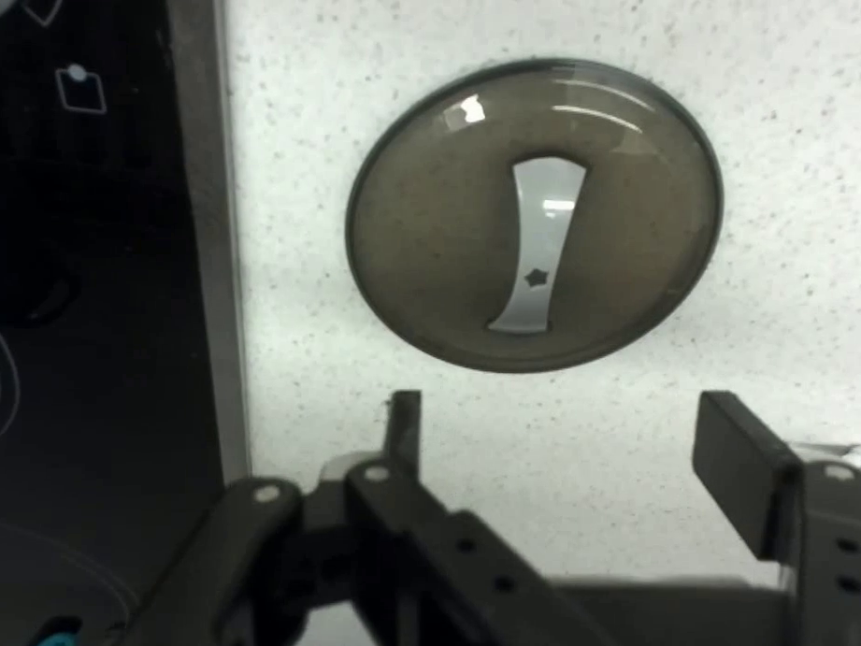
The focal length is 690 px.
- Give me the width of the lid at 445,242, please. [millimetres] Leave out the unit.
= 106
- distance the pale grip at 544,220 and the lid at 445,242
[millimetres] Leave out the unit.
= 30
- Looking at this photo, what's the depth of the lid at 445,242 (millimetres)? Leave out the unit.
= 200
